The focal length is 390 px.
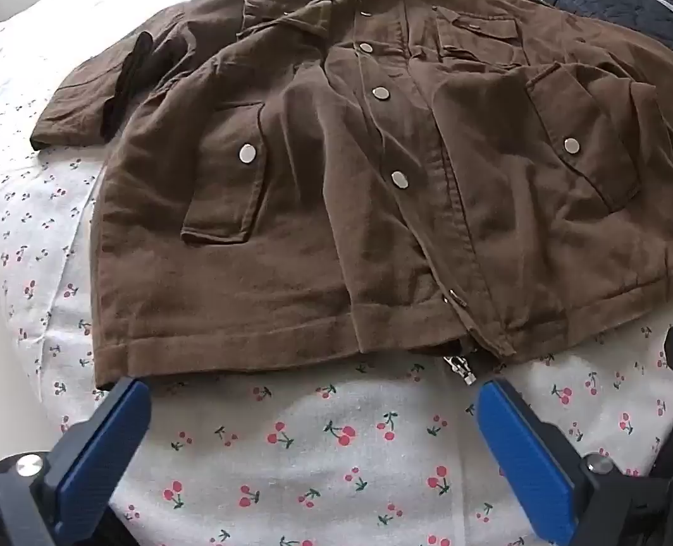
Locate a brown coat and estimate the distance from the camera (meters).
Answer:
(378,173), 0.273 meters

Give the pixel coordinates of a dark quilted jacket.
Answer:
[625, 2]

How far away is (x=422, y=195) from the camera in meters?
0.273

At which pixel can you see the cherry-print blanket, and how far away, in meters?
(327, 502), 0.192 meters

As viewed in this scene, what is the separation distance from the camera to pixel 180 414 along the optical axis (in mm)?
214

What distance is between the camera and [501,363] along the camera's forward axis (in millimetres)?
233

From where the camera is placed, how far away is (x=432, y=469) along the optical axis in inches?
7.90

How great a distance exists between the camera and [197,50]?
37.8 centimetres

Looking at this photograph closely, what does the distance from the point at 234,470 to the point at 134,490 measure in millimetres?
69

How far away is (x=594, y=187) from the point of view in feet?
0.899

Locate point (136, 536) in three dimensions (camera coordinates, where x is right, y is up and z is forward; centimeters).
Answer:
(-11.9, -16.1, 17.2)

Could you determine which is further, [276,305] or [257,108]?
[257,108]

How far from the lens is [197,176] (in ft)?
0.950

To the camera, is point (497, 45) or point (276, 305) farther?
point (497, 45)

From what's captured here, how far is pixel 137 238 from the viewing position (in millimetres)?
255

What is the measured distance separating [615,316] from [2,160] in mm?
672

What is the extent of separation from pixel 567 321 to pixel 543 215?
0.285ft

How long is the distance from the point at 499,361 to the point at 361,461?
108 mm

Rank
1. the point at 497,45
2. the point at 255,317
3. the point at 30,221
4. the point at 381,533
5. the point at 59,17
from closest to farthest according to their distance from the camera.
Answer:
1. the point at 381,533
2. the point at 255,317
3. the point at 30,221
4. the point at 497,45
5. the point at 59,17

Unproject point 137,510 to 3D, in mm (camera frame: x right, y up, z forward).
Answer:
(-119, -145, 182)
